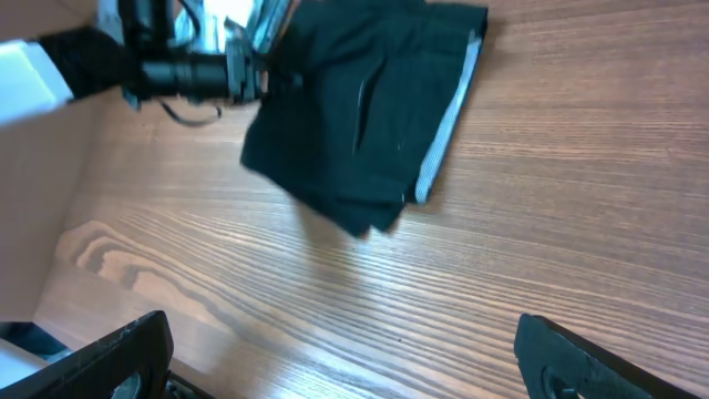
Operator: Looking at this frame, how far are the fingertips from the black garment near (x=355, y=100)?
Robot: approx 15.3 in
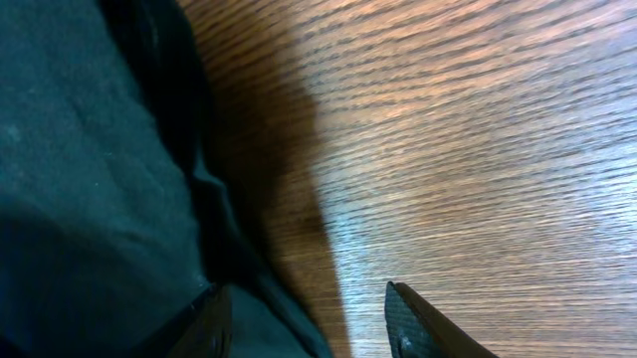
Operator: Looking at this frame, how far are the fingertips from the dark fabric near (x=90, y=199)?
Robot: approx 4.3 in
